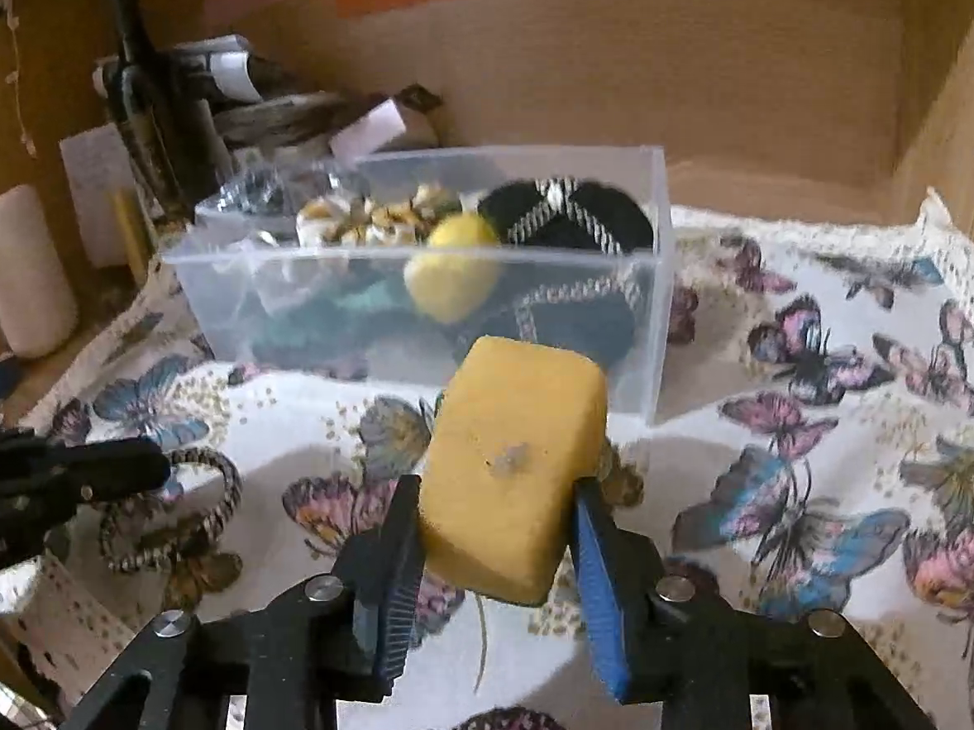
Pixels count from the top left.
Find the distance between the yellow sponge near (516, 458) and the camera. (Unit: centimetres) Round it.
12cm
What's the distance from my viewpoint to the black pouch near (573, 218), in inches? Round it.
9in
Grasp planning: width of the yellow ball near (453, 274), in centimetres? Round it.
3cm
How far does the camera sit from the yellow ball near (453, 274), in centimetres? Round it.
19cm
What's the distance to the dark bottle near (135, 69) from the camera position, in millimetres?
285mm
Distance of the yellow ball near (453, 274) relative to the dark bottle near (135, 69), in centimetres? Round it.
36cm
